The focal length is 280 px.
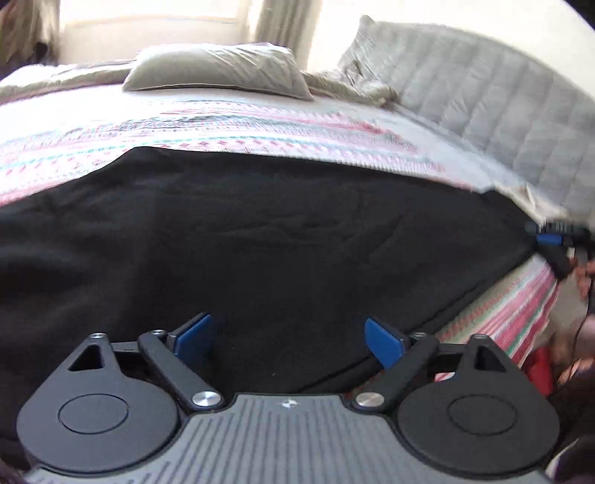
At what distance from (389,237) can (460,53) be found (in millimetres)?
1316

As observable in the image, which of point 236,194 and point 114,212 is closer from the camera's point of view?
point 114,212

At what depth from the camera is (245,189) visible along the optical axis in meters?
0.257

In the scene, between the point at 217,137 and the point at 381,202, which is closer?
the point at 381,202

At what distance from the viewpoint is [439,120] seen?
102.0cm

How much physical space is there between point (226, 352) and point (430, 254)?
217mm

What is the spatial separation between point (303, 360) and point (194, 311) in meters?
0.069

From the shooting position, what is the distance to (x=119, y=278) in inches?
5.93

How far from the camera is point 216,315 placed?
0.158 m

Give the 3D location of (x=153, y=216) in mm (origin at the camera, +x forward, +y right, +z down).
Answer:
(200, -108, -32)

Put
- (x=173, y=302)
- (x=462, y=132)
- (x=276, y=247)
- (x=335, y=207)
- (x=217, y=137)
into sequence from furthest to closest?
(x=462, y=132) → (x=217, y=137) → (x=335, y=207) → (x=276, y=247) → (x=173, y=302)

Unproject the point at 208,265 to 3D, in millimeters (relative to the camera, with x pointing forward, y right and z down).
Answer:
(186, -56, 6)

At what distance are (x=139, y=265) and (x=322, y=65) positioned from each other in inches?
89.21

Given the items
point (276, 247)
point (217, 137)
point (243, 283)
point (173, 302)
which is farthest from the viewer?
point (217, 137)

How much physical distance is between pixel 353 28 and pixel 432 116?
107.4 centimetres

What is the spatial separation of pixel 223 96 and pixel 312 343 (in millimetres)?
677

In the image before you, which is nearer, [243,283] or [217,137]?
[243,283]

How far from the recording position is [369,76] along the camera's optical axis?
1.297m

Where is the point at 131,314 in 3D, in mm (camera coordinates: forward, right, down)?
(138, -90, 33)

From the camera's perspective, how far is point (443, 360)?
3.12 inches

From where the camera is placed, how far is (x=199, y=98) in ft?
1.871

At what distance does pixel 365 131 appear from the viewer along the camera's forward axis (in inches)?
25.60

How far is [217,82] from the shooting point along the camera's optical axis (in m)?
0.701
